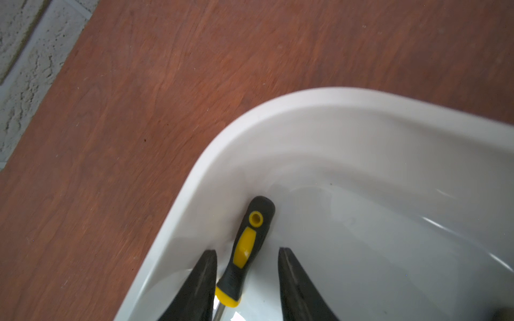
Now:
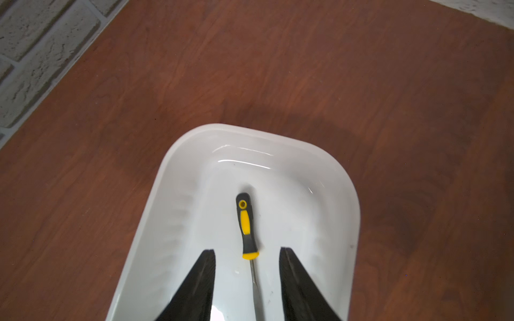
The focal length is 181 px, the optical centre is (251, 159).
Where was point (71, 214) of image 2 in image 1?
[50, 284]
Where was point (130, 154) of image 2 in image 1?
[114, 196]
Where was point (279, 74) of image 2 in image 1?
[340, 35]
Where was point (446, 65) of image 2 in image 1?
out of view
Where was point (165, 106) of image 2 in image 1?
[157, 118]
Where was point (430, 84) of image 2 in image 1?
out of view
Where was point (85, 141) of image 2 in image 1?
[65, 179]
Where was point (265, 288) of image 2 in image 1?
out of view
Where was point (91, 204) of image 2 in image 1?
[71, 271]
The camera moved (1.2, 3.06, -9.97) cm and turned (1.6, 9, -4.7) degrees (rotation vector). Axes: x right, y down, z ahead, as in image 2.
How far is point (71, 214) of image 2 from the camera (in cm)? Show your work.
In image 1: (50, 284)
Lens distortion: small, but non-square pixels can throw off triangulation
Depth ≈ 23.3 cm
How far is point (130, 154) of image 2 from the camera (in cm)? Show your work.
In image 1: (114, 196)
Lens distortion: small
Without the rotation = (114, 196) rotated by (-1.6, -9, 4.7) degrees = (58, 193)
Disparity in x = 58 − 130 = -72 px
Pixels from centre = 58 − 251 = -193 px
Depth = (focal length × move right − pixels from centre × move ahead) ÷ disparity = (181 × 1.2 − (-193) × (-9.97)) ÷ (-72) = (217.2 − 1924.21) ÷ (-72) = -1707.01 ÷ (-72) = 23.7 cm
